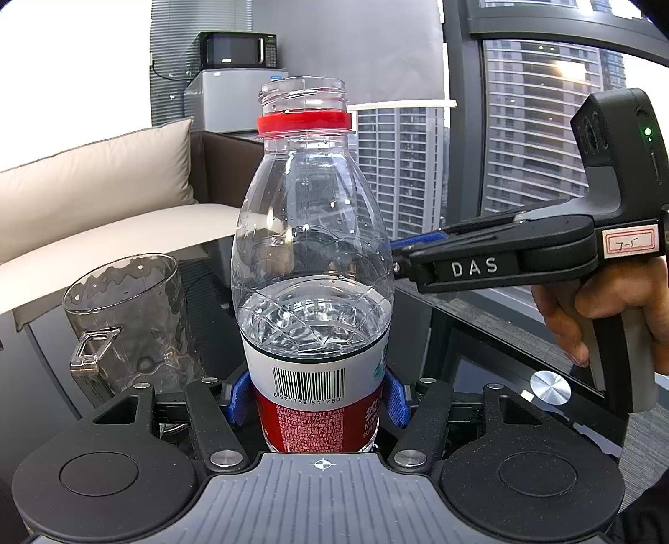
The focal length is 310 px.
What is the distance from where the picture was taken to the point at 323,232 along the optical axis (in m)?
0.101

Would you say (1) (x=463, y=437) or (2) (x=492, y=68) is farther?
(2) (x=492, y=68)

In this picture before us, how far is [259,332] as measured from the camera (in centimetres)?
10.8

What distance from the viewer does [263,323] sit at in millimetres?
107

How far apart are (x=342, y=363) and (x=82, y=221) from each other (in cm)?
121.5

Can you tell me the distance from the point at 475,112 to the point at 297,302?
42.37 inches

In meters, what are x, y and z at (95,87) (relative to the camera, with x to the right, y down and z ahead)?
(-1.166, -1.005, 1.018)

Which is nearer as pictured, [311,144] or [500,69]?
[311,144]

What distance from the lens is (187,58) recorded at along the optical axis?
138.8 centimetres

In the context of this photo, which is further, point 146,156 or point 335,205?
point 146,156

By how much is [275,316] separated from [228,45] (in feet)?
6.097

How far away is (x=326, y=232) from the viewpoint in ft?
0.330

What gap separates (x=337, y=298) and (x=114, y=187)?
118.1 centimetres

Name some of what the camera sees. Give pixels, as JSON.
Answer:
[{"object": "empty clear glass mug", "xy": [134, 322]}, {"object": "clear plastic water bottle", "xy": [311, 260]}, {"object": "round metal disc", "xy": [549, 386]}]

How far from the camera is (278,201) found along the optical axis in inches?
3.97

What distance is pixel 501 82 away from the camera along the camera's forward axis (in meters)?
0.788

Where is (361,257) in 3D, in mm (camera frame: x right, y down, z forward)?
(12, -9, 105)

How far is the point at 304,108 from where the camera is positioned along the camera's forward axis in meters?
0.091
